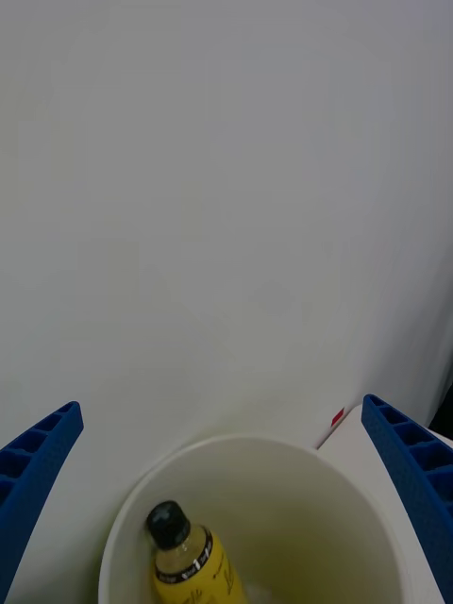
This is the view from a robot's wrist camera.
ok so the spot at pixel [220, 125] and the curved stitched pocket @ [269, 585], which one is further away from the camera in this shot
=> There isn't a curved stitched pocket in this view.
Along the viewing direction, how far away is the bin @ [283, 472]? A rough figure will do.
=> Roughly 34cm.
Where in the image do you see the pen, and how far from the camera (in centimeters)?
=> The camera can't see the pen from here.
Find a bottle. Give the pixel, then the depth in centimeters.
=> [189, 562], 29cm
